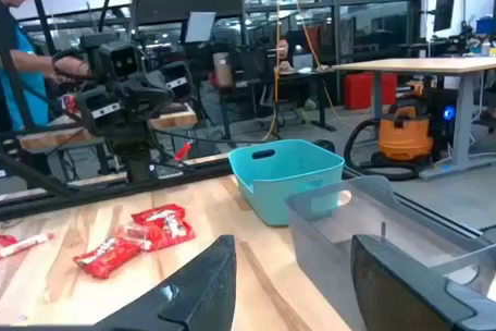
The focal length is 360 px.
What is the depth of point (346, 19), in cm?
404.7
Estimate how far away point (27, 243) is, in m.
0.546
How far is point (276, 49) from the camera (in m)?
3.526
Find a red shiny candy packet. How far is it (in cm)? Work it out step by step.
Position in the image: (116, 250)
Edges: (85, 270), (135, 244)
Size in pixels = sqrt((135 - 85)^2 + (270 - 244)^2) = 56 px
Actual size ≈ 7.0 cm
Distance = focal length * actual size / size in pixels = 360 * 7.0 / 56 = 45.0 cm
